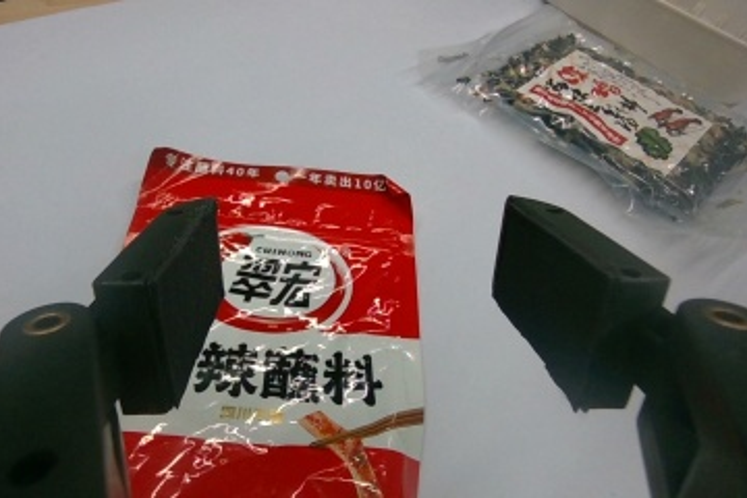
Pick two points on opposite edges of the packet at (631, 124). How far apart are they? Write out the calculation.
Physical span ≈ 21.9 cm
Edges: (479, 39), (727, 178)
Span in pixels = √((727 - 479)² + (178 - 39)²) = 284 px
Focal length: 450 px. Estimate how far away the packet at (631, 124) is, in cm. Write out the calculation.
Distance from the camera = focal length × physical span / span in pixels = 450 × 21.9 / 284 = 34.7 cm
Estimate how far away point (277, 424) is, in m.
0.189
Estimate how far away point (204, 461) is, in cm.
17.4
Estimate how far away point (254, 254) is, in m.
0.244
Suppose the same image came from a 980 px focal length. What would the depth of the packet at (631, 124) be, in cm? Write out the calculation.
Distance from the camera = focal length × physical span / span in pixels = 980 × 21.9 / 284 = 75.6 cm
